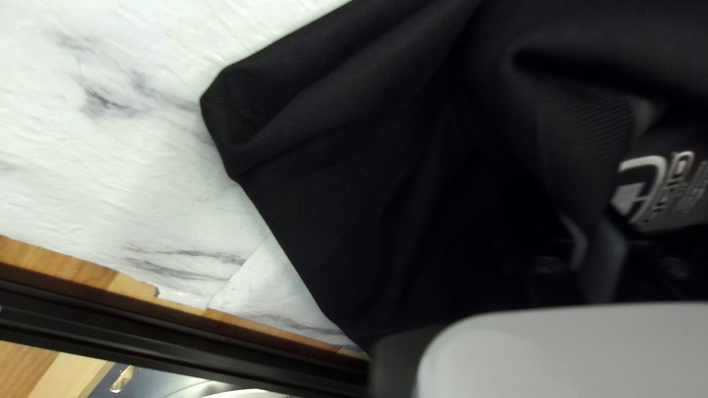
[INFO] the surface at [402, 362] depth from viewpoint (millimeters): 97
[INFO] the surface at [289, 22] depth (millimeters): 148
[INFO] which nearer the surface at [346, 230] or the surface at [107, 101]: surface at [107, 101]
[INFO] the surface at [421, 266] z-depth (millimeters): 211
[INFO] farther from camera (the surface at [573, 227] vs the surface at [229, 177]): surface at [229, 177]
